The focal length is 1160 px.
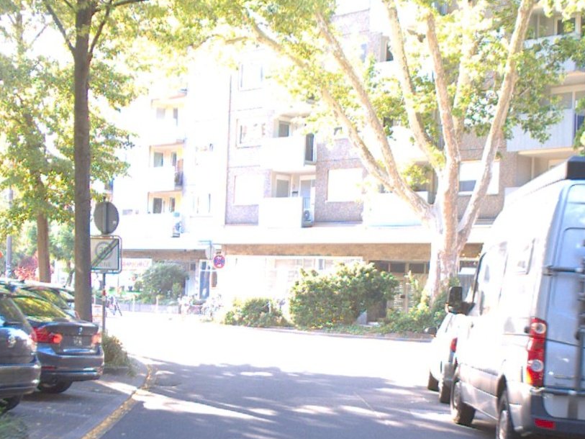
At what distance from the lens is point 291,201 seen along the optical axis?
55197 millimetres

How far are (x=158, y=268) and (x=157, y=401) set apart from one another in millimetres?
48054

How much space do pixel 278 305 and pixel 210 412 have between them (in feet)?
111

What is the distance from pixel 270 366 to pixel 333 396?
6.43 meters

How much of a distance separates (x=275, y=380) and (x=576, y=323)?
10.7 metres

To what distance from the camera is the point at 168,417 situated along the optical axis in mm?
14402

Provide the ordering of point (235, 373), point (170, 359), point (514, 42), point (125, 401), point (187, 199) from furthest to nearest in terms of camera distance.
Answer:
point (187, 199)
point (514, 42)
point (170, 359)
point (235, 373)
point (125, 401)

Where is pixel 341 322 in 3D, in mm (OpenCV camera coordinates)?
(1795, 3602, 42522)

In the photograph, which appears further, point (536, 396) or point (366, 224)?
point (366, 224)

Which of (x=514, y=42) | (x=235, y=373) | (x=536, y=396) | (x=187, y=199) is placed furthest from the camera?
(x=187, y=199)

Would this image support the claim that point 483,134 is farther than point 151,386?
Yes

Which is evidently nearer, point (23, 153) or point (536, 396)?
point (536, 396)

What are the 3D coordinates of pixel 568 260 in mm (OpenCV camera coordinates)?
(2434, 340, 10206)

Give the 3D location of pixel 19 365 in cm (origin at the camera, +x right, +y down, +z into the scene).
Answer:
(-305, 155, 1293)

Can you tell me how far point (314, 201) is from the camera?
55467 millimetres

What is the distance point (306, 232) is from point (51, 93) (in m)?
23.0

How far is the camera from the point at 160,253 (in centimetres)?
7305

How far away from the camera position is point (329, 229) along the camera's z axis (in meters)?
52.1

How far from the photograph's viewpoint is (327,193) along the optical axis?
179 ft

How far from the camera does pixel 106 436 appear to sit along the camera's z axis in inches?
482

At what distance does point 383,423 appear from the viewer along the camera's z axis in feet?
46.3

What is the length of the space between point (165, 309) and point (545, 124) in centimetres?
2889

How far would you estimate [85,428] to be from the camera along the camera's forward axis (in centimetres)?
1269
